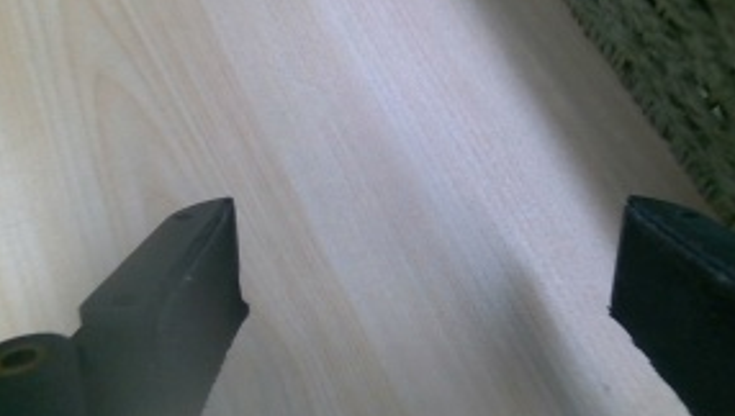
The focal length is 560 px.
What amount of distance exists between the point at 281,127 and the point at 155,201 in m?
0.04

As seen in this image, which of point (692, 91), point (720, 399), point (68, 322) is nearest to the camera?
point (720, 399)

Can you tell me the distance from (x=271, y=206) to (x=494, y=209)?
62mm

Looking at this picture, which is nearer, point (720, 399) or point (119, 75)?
point (720, 399)

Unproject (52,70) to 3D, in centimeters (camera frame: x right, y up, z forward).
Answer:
(-9.8, 4.3, 17.4)

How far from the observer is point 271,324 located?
0.15 metres

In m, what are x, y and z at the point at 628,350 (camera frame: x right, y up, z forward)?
(0.065, -0.036, 0.139)

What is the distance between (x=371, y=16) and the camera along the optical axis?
0.546ft

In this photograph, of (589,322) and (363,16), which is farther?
(363,16)

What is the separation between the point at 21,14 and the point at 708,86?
20.0 cm

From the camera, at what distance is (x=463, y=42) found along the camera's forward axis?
161 mm

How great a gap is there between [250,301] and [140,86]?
0.246 feet

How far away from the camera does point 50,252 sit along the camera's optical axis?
16.1 centimetres

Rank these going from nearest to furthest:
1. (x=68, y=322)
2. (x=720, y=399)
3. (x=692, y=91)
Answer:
(x=720, y=399) < (x=692, y=91) < (x=68, y=322)

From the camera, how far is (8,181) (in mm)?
167

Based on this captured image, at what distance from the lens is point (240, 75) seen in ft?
0.55

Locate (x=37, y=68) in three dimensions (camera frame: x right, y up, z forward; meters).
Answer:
(-0.104, 0.044, 0.175)

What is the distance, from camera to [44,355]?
0.213 ft

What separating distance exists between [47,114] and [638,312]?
17.0cm

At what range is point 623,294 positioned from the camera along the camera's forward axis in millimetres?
93

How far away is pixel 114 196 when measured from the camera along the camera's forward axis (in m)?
0.16

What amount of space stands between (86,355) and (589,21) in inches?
5.66

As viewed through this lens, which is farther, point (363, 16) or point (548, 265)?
point (363, 16)
